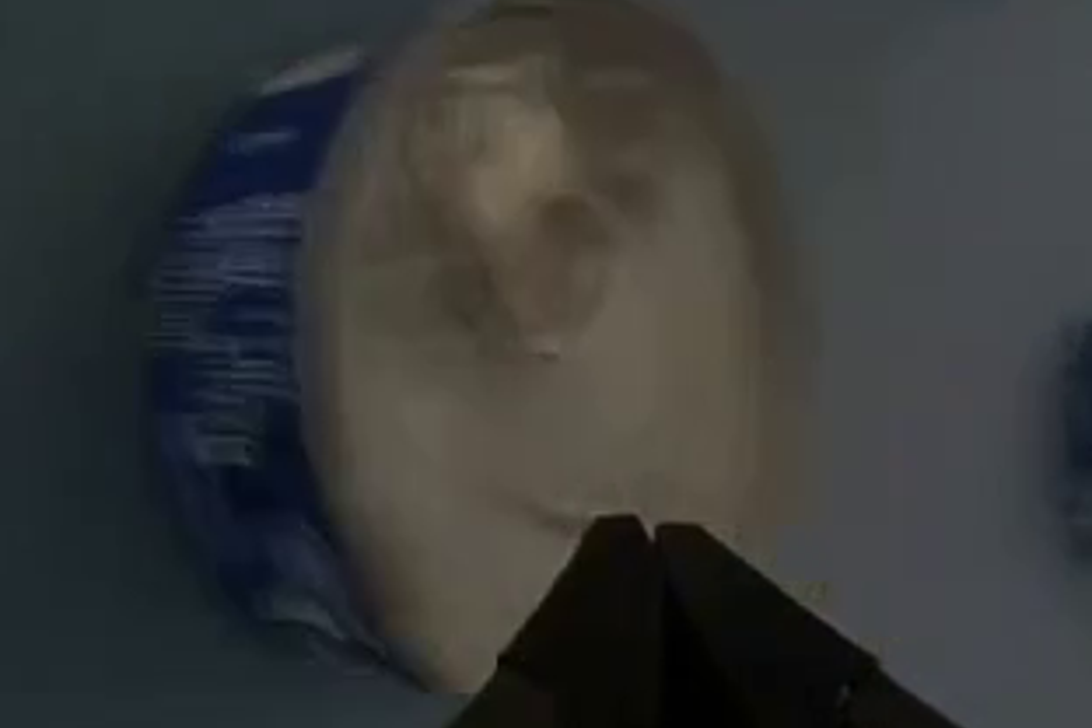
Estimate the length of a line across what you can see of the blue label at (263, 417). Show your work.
Actual span ≈ 5.9 cm
Opposite edges: (250, 103), (272, 621)
Apparent span = √((272 − 250)² + (621 − 103)²) = 518 px
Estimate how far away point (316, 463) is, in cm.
10.9
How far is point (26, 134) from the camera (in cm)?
12.1
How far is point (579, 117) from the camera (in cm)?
12.7
